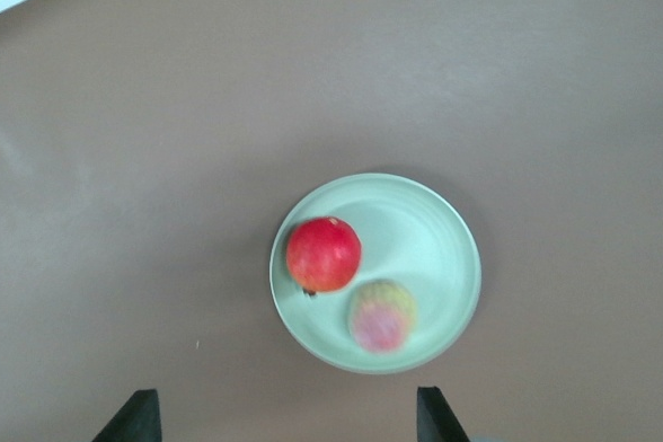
What distance is the pale green plate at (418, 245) from the camera at (cm)?
The distance between the lens and the pale green plate is 48.1 cm.

would 17 cm of forward travel leave the gripper short of the red fruit
Write 1 for yes and 0 for no.
1

Find the gripper-frame vertical offset from the pointing axis to the red fruit. Answer in cm.
Aligning the fingers with the red fruit, as seen in the wrist camera, takes a vertical move of 1.9 cm up.

